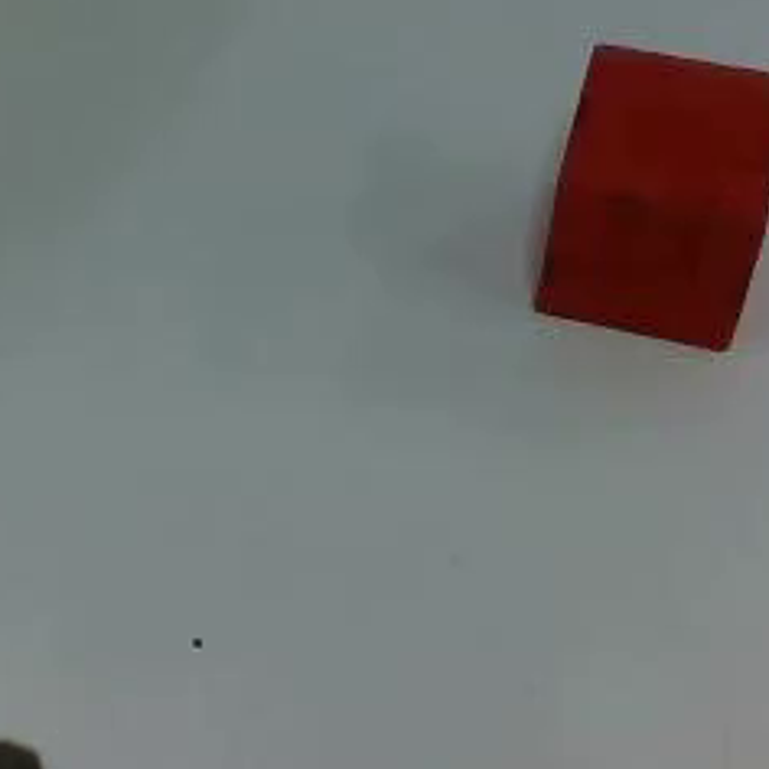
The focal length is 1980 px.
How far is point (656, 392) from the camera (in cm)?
48.3
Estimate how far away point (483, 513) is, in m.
0.462
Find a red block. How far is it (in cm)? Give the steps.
Location: (663, 197)
Edge pixels: (635, 333), (690, 61)
Size in pixels = sqrt((690 - 635)^2 + (333 - 61)^2) = 278 px
Actual size ≈ 6.8 cm
Distance from the camera = focal length * actual size / size in pixels = 1980 * 6.8 / 278 = 48.4 cm
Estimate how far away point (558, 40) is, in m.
0.570
